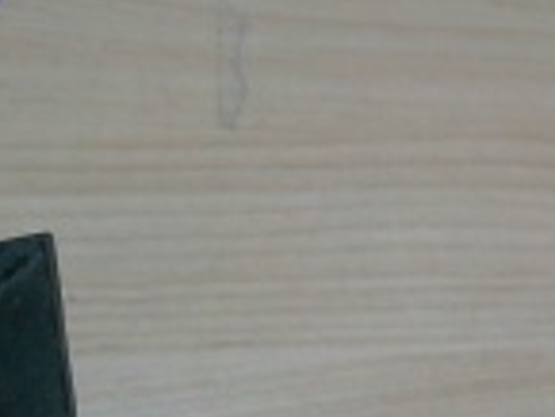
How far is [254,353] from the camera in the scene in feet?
0.566

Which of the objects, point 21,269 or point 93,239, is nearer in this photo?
point 21,269

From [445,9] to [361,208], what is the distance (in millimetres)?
132

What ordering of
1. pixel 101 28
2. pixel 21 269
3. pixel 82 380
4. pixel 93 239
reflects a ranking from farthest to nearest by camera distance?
pixel 101 28, pixel 93 239, pixel 82 380, pixel 21 269

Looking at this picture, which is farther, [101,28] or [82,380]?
[101,28]

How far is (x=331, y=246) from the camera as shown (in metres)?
0.199

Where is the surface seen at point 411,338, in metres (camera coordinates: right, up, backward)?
(0.029, -0.028, -0.175)

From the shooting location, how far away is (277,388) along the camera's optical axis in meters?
0.165

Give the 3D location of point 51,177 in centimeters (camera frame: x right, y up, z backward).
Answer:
(-5.7, 0.8, -22.3)

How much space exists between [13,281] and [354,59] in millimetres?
210

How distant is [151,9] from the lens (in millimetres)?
306

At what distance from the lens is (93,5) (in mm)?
307

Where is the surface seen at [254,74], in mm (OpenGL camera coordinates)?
(-6, 42, -268)

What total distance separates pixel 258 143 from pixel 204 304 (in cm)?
6.5

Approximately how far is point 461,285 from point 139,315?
7.2 cm

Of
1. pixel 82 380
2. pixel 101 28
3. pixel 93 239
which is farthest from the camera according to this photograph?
pixel 101 28

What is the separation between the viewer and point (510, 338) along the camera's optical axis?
0.570ft

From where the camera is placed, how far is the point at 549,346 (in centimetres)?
17.1

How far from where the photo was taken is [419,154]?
23.1 cm

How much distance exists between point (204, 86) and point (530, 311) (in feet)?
0.420

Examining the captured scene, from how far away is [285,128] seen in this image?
0.796ft

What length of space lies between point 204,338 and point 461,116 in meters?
0.116

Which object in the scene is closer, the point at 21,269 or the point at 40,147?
the point at 21,269
